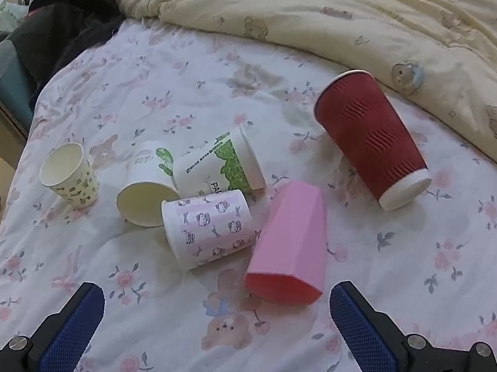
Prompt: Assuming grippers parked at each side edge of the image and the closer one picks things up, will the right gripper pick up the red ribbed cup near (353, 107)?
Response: Yes.

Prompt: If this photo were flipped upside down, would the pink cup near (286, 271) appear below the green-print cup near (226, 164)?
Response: No.

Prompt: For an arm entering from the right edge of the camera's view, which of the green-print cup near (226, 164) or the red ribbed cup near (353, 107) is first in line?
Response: The red ribbed cup.

